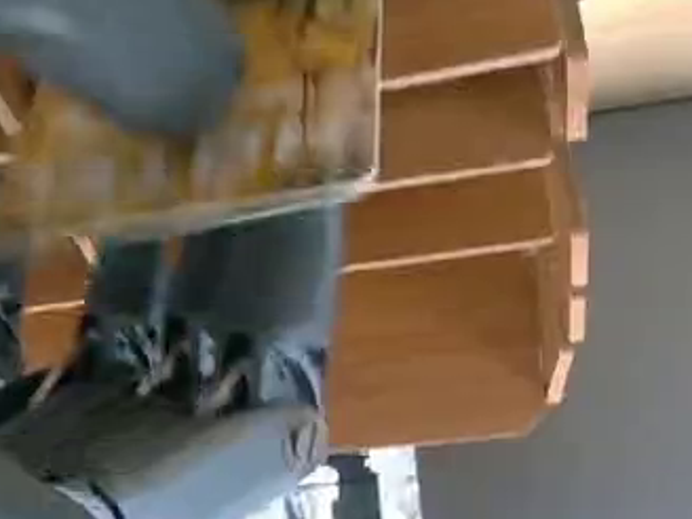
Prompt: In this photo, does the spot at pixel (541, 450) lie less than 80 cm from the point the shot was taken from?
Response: yes

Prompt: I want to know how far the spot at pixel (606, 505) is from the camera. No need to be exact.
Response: around 0.34 m

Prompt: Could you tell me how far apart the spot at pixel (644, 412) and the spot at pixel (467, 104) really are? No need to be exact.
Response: around 0.21 m

